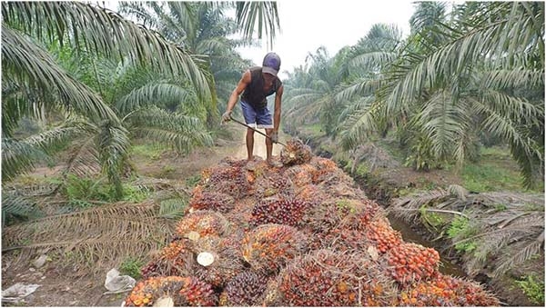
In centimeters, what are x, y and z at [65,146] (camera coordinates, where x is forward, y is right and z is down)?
(505, -331, -12)

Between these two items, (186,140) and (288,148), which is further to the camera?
(186,140)

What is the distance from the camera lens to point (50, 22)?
231 centimetres

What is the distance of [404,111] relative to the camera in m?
6.53

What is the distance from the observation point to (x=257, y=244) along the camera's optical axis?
167 cm

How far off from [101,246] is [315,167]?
8.05 feet

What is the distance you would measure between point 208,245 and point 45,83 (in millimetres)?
1663

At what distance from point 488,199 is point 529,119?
1.26m

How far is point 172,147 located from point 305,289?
5790 mm

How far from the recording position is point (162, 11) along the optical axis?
8.35 metres

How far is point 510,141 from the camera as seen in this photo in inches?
182

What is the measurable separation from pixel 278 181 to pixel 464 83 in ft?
12.3

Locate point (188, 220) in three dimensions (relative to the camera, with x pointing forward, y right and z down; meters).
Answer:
(2.08, -0.55, 0.43)

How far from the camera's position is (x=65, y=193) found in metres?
4.92

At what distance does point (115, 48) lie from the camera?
8.40ft

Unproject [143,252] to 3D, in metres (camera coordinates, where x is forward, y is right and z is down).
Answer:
(3.39, -1.38, 1.05)

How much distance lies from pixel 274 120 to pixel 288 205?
190 cm

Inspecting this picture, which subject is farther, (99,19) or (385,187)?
(385,187)

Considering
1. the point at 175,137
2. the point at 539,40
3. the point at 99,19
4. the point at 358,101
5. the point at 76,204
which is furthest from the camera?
the point at 358,101

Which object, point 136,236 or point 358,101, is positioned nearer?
point 136,236

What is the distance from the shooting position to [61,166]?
824 cm

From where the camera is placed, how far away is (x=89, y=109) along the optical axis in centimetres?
259

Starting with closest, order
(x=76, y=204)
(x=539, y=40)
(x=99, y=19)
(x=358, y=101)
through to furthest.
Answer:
(x=539, y=40)
(x=99, y=19)
(x=76, y=204)
(x=358, y=101)
